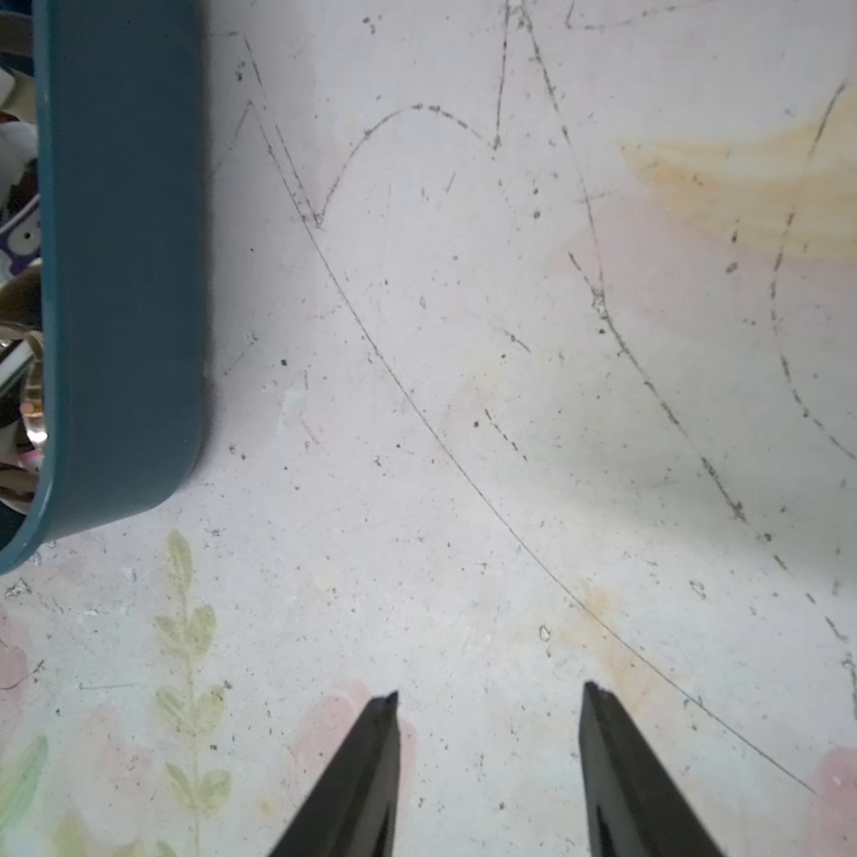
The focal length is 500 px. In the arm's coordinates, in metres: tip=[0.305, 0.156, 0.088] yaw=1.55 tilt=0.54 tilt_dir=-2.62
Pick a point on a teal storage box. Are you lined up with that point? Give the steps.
Teal storage box: pixel (116, 51)
Spot straight below the gripper: (554, 600)
Error right in the image ≈ -0.130 m
Error up in the image ≈ 0.162 m
Image right, in the arm's axes = (cos(yaw), sin(yaw)) = (cos(1.55), sin(1.55)) = (0.021, 1.000)
Image up, in the arm's axes = (-sin(yaw), cos(yaw)) = (-1.000, 0.021)
Move = error right * image right + error up * image up = -0.130 * (0.021, 1.000) + 0.162 * (-1.000, 0.021) = (-0.165, -0.127) m
Goal = tip + move = (0.305, 0.156) + (-0.165, -0.127) = (0.140, 0.029) m
Length of the move = sqrt((-0.165)^2 + (-0.127)^2) = 0.208 m
Lined up (within 0.02 m)? 0.208 >= 0.02, so no
